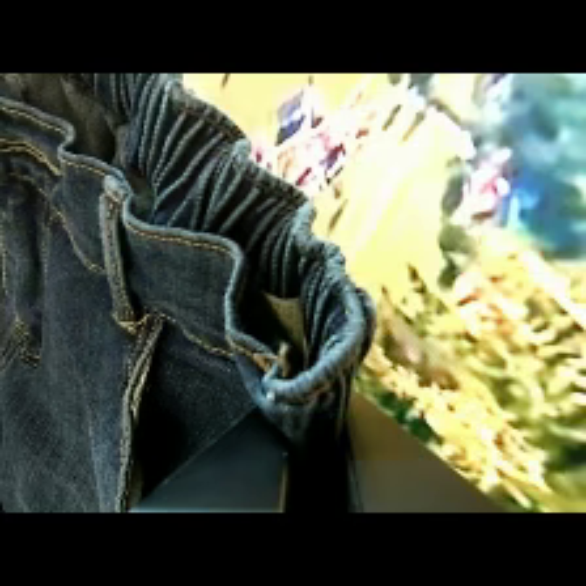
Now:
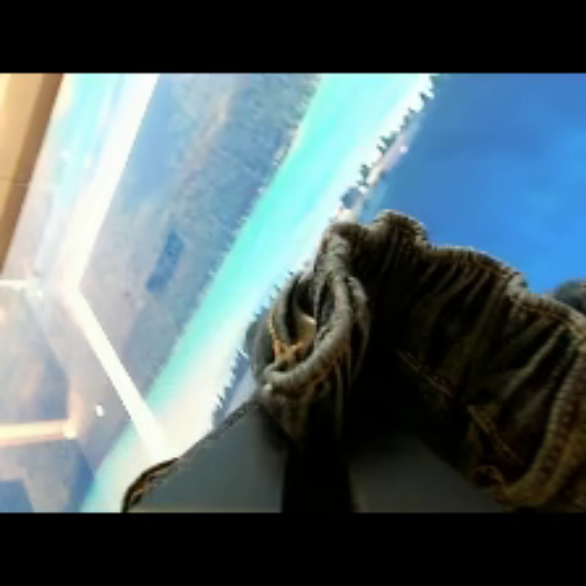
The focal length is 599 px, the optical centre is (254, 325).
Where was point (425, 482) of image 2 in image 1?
on the gripper
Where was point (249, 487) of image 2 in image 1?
on the gripper
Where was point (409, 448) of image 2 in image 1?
on the gripper
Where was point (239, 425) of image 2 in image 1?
on the gripper
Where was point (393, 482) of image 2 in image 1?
on the gripper
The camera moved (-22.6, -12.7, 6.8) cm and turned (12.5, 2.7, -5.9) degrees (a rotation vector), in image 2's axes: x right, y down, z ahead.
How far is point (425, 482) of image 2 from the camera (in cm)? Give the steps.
In image 1: it moves with the camera, so can't triangulate
Estimated depth ≈ 10.3 cm
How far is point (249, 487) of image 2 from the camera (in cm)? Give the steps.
In image 1: it moves with the camera, so can't triangulate
Estimated depth ≈ 10.1 cm
